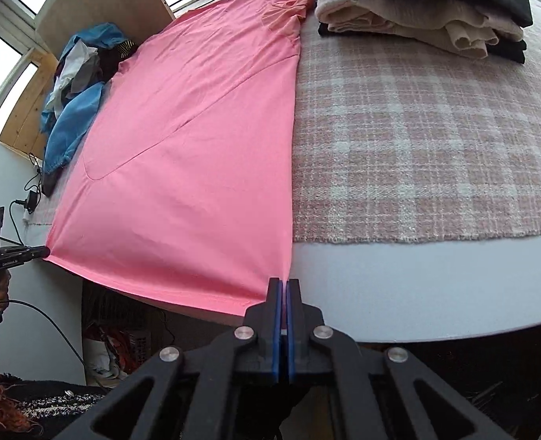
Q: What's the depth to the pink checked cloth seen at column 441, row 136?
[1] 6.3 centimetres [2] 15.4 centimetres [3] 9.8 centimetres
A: 2
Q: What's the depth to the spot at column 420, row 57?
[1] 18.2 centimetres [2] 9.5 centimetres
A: 1
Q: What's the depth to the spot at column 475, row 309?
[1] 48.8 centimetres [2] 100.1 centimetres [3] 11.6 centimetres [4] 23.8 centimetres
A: 3
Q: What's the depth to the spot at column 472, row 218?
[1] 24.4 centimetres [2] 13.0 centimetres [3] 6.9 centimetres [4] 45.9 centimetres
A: 2
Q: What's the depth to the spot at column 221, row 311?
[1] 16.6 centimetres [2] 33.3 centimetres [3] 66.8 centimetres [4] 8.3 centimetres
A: 1
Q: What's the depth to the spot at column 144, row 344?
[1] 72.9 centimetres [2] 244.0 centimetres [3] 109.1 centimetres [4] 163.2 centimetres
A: 3
